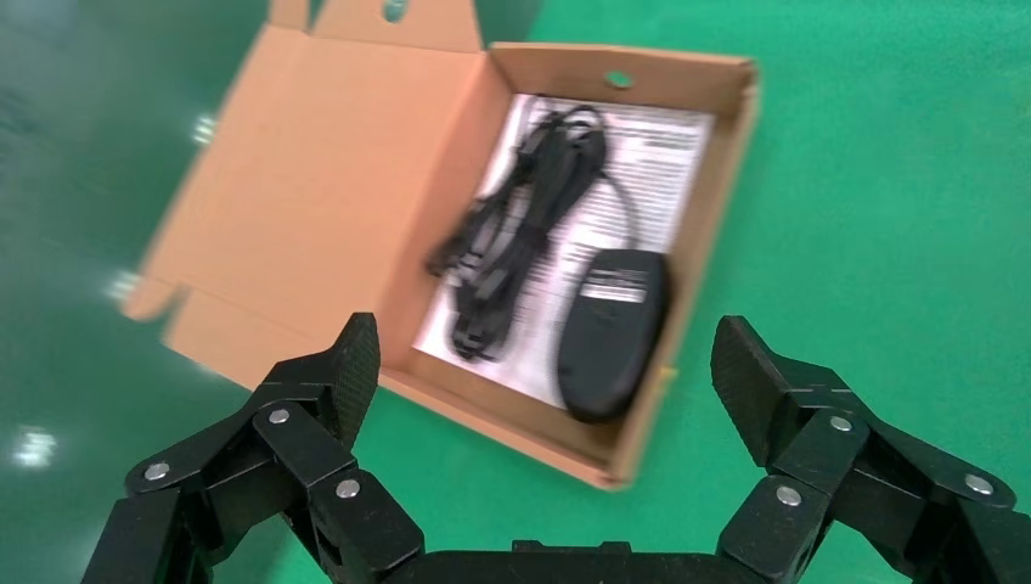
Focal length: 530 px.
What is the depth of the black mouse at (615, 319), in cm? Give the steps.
Actual span ~ 9.9 cm
Edge pixels: (578, 418), (641, 251)
Span in the image = sqrt((641 - 578)**2 + (418 - 251)**2) = 178 px
Depth = focal length * actual span / span in the image = 530 * 9.9 / 178 = 29.5 cm
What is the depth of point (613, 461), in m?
0.288
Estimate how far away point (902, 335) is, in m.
0.257
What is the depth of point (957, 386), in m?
0.245
